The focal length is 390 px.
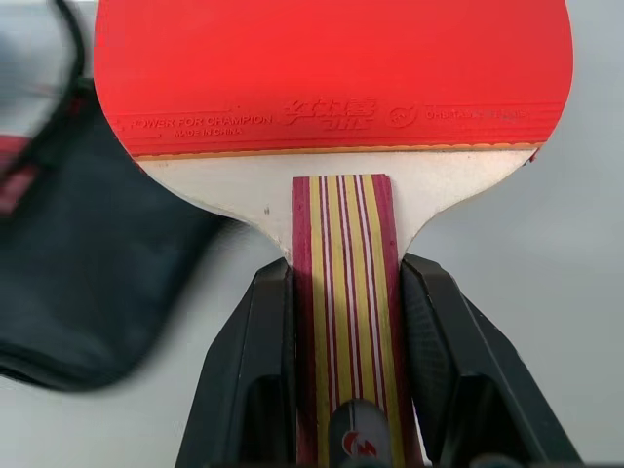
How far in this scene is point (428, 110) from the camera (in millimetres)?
107

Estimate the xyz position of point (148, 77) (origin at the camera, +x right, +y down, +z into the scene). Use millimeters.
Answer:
(-43, -43, 104)

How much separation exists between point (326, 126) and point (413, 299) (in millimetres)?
53

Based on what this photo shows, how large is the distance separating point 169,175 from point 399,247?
0.063 m

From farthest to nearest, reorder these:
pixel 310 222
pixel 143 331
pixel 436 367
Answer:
pixel 143 331, pixel 310 222, pixel 436 367

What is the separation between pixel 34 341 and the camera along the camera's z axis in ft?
0.612

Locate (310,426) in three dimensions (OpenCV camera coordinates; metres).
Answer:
(0.001, 0.037, 0.074)

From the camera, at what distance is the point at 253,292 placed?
0.075m

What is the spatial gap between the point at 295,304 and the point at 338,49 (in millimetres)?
71

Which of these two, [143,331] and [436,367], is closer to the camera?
[436,367]

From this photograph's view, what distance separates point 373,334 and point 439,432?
0.021 meters

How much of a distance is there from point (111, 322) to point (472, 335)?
17.7cm

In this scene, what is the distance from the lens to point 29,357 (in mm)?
184

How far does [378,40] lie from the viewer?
0.348 ft

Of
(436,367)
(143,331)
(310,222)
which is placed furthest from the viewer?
(143,331)

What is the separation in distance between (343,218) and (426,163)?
3.0 centimetres

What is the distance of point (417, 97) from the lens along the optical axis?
0.350ft

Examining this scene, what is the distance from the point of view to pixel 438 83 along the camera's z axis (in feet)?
0.351

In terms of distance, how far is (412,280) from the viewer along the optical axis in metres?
0.079

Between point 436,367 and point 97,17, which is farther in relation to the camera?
point 97,17

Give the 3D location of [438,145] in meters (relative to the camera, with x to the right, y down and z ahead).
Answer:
(0.035, -0.024, 0.104)

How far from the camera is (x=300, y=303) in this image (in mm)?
82

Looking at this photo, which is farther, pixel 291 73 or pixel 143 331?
pixel 143 331
